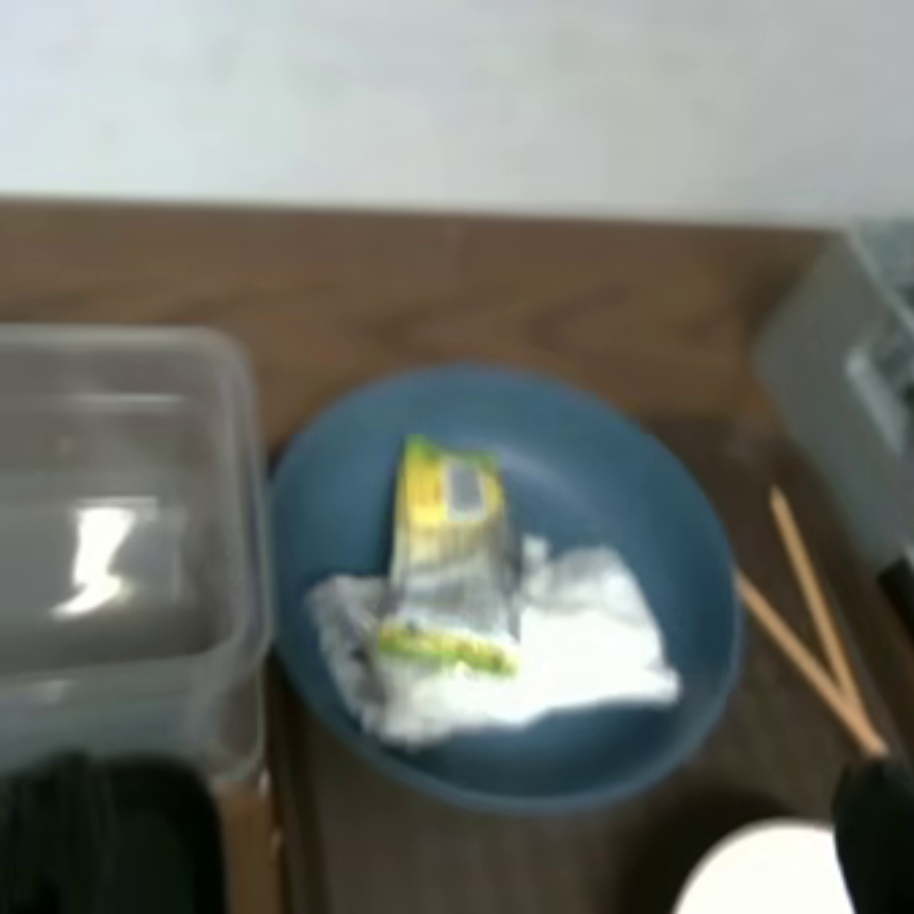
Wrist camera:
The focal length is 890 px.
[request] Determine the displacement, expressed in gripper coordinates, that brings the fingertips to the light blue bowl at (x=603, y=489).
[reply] Right by 6.3 centimeters, down by 11.5 centimeters and forward by 31.1 centimeters
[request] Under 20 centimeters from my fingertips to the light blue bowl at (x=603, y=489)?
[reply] No
